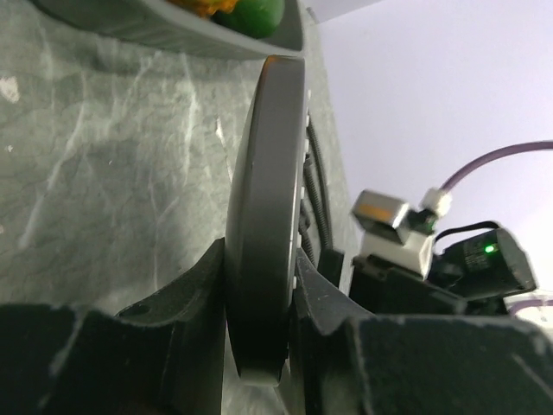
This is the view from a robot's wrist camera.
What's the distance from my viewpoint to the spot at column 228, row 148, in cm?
Close to 32 cm.

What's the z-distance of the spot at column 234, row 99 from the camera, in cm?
Roughly 35 cm from the viewpoint.

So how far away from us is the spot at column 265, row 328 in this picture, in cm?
It's about 9 cm away.

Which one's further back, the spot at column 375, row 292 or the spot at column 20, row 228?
The spot at column 375, row 292, I'd say.

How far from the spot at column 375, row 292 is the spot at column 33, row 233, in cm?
About 24 cm, straight-line.

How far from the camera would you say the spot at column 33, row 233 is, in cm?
I'd say 15 cm.

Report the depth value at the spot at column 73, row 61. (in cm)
It's about 18 cm away.

